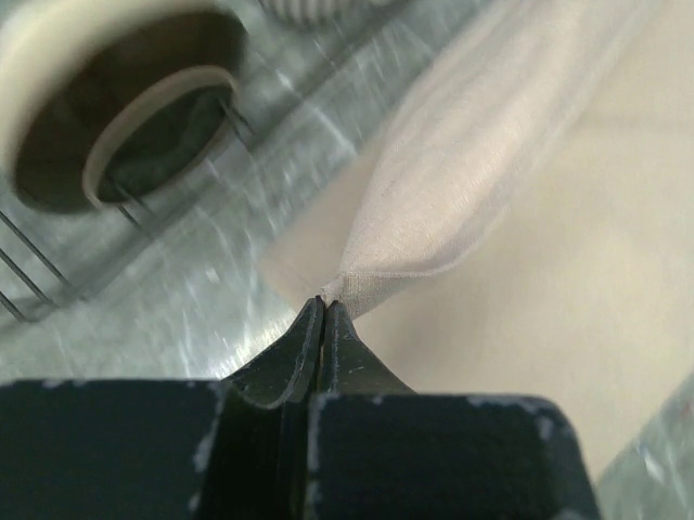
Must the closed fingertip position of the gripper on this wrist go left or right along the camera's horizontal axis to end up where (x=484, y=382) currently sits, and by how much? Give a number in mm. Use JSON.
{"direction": "right", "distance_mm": 110}

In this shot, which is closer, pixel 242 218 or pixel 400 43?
pixel 242 218

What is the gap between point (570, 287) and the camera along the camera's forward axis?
1.091ft

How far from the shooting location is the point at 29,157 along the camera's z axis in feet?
0.651

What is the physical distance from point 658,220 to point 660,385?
0.132 metres

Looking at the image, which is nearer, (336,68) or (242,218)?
(242,218)

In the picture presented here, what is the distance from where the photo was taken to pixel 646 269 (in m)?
0.337

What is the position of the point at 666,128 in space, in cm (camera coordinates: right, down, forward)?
(27.3, -11.5, 35.7)

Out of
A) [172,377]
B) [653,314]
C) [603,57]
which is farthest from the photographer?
[603,57]

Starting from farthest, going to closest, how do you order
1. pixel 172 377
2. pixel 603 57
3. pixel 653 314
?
pixel 603 57
pixel 653 314
pixel 172 377

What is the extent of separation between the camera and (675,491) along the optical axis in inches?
12.29

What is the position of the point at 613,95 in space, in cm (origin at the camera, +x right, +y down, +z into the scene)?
(23.0, -14.3, 36.0)

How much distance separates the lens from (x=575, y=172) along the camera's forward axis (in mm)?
348

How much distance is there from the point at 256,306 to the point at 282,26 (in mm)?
227

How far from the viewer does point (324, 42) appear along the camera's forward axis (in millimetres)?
353

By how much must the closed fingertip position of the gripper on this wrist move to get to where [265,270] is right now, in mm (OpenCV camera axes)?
(-55, -12, 175)

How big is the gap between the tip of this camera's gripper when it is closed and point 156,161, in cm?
16.4

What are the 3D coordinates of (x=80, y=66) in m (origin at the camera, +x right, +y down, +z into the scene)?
(-0.117, -0.087, 0.186)

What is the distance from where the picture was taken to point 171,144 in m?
0.249

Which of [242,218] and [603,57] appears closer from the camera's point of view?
[242,218]

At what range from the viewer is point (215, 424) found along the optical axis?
36mm

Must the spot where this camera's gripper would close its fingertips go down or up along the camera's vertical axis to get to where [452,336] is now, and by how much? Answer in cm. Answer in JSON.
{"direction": "down", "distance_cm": 3.8}

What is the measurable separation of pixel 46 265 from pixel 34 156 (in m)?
0.148

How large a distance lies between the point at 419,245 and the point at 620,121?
10.25 inches

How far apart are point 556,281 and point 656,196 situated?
115 millimetres

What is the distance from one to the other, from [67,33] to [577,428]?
394 mm

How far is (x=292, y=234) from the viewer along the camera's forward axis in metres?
0.330
